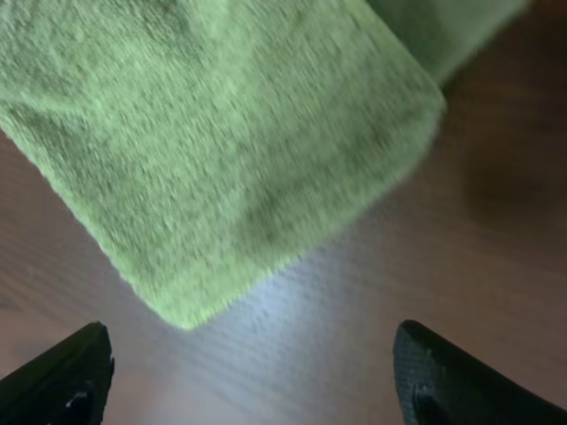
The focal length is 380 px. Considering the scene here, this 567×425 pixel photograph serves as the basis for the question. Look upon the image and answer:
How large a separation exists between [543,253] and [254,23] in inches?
4.40

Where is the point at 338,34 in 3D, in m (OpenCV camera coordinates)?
(0.016, -0.052, 0.113)

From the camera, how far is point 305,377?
164 mm

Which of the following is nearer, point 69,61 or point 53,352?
point 53,352

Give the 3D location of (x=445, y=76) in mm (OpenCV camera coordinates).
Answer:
(45, -38, 112)

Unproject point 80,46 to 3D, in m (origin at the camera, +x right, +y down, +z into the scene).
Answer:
(-0.074, -0.060, 0.132)

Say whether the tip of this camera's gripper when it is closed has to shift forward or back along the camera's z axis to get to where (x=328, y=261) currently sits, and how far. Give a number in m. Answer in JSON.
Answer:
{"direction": "forward", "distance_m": 0.048}

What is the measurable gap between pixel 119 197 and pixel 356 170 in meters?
0.090

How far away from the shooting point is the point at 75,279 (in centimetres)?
18.8

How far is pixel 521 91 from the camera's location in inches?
4.25

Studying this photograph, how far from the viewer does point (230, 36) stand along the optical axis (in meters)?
0.121

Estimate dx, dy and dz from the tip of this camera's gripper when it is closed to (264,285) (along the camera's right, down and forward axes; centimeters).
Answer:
(0.1, -0.5, 6.0)

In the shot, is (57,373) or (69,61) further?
(69,61)

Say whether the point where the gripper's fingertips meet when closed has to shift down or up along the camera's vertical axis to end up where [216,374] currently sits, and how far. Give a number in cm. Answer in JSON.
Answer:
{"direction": "down", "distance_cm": 4.3}

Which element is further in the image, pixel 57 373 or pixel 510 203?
pixel 510 203

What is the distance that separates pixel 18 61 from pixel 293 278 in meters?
0.133

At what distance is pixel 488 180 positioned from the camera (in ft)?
0.388

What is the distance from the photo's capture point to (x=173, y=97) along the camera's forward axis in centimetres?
13.3

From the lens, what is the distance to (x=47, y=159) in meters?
0.143

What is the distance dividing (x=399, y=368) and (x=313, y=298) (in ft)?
0.185

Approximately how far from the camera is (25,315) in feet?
0.698

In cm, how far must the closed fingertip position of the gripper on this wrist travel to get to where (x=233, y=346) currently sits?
8.2

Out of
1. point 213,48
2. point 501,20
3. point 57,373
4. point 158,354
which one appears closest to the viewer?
point 57,373

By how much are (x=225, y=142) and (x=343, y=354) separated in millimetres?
95

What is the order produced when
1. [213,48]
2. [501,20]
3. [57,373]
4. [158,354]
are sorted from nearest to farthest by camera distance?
[57,373], [501,20], [213,48], [158,354]

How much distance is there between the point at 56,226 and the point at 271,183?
119mm

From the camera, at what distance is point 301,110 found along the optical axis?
0.401ft
